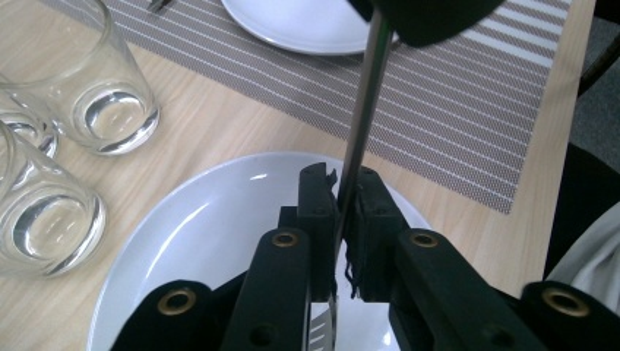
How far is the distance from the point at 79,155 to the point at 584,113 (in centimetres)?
135.6

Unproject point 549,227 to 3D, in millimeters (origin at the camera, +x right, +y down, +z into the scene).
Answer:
(165, 36, 217)

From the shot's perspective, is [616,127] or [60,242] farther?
[616,127]

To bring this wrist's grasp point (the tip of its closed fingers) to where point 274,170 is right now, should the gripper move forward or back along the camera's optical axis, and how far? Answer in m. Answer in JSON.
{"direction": "forward", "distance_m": 0.097}

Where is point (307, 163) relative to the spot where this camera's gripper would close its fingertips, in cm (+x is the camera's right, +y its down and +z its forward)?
(-1.1, -1.6, 9.8)

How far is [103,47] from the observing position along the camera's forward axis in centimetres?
16.9

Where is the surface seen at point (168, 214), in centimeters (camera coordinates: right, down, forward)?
(-8.7, 2.4, 19.6)

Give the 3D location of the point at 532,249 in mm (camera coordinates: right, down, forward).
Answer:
(150, 49, 211)

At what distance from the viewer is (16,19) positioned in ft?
0.784

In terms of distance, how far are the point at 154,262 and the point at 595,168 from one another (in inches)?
16.63

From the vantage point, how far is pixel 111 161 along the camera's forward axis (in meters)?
0.232

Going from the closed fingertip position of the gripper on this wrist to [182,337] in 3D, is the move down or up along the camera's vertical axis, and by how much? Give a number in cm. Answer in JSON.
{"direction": "down", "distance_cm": 1.9}

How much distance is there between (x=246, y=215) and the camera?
0.208 metres

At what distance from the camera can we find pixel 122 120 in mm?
208

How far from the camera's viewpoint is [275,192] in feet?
0.693

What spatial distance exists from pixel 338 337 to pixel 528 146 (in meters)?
0.200

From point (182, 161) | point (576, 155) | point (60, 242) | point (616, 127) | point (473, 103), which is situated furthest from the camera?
point (616, 127)

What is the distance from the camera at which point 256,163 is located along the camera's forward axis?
20.9 cm

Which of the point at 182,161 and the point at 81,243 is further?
the point at 182,161

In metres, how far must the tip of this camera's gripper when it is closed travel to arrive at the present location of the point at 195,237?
0.123

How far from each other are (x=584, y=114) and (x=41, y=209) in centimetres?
137.7

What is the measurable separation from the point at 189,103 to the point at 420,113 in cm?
18.5

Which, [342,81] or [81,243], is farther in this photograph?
[342,81]

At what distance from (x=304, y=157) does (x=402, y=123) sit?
0.297 feet

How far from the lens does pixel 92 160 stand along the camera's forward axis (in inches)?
9.14

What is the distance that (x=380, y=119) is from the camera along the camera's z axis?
0.250 meters

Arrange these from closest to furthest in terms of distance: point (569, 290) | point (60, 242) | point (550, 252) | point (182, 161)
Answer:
point (569, 290) < point (60, 242) < point (182, 161) < point (550, 252)
